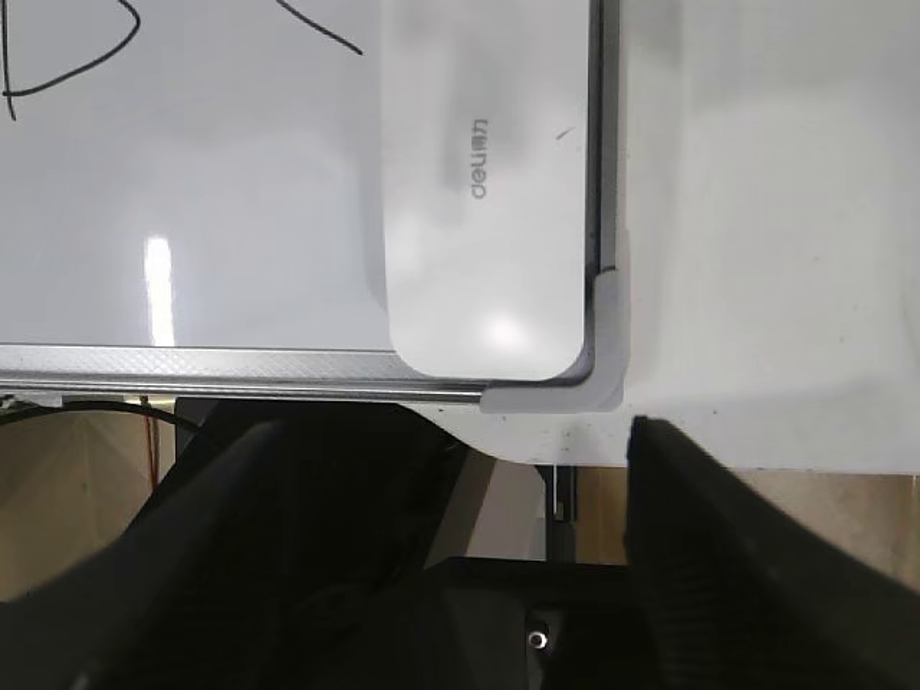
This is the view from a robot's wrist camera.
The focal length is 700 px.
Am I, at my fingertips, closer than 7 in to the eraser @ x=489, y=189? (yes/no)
Yes.
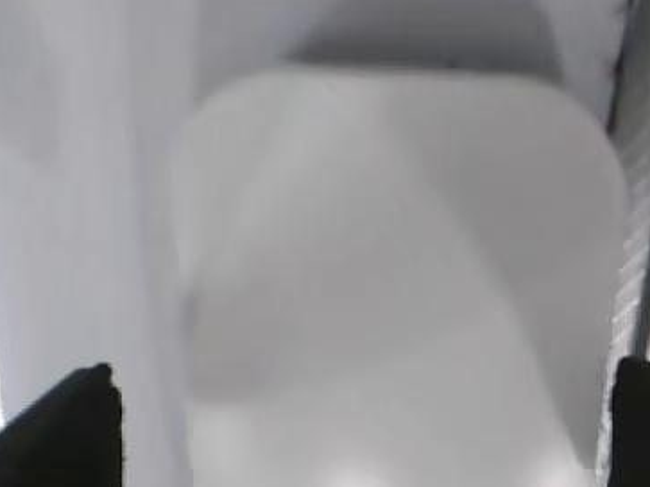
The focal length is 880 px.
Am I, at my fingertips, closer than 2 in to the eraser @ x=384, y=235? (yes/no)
Yes.
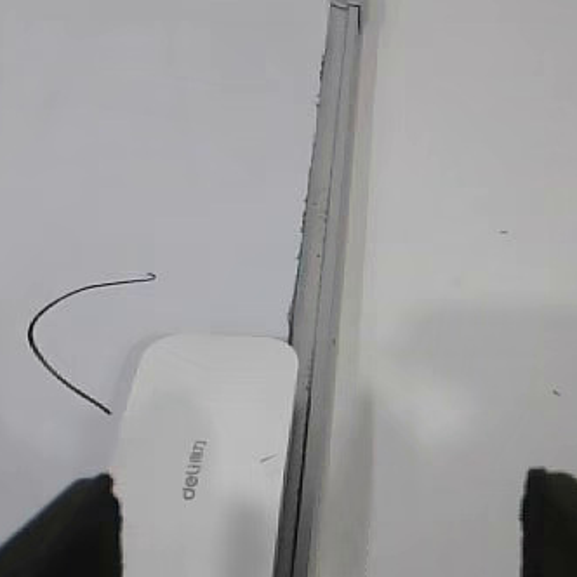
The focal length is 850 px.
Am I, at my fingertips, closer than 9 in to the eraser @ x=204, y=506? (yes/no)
Yes.
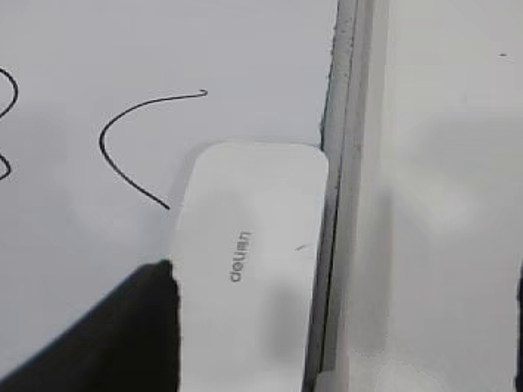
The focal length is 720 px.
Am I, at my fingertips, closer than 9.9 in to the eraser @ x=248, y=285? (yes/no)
Yes.
